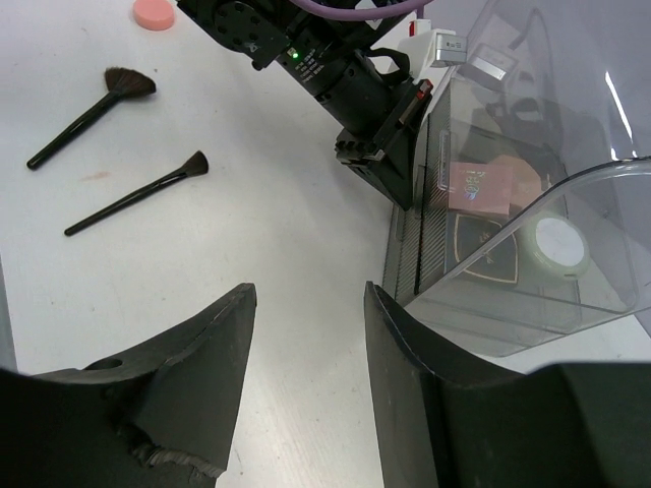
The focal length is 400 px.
more remote of the black square compact at (486, 244) and the pink square compact at (481, 185): The pink square compact
camera-nearest of point (263, 27) and point (491, 346): Point (263, 27)
the small white round jar at (554, 242) camera depth: 37.3 cm
